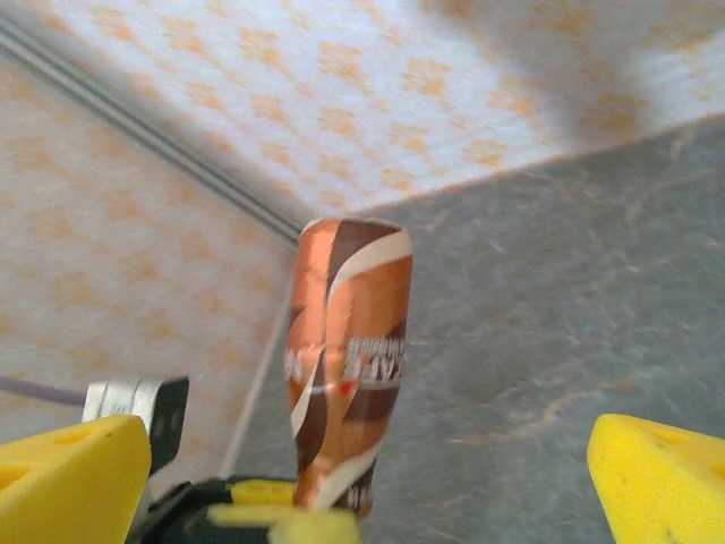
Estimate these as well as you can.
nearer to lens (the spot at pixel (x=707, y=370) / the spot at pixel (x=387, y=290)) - the spot at pixel (x=387, y=290)
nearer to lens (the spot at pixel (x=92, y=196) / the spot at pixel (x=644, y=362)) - the spot at pixel (x=644, y=362)
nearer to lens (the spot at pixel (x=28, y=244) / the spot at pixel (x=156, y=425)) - the spot at pixel (x=156, y=425)
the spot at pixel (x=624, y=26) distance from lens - 0.357 m
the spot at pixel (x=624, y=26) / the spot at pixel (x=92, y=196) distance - 0.667 m
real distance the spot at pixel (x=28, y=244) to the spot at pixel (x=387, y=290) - 0.582 m
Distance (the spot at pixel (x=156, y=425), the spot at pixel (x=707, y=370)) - 0.358 m
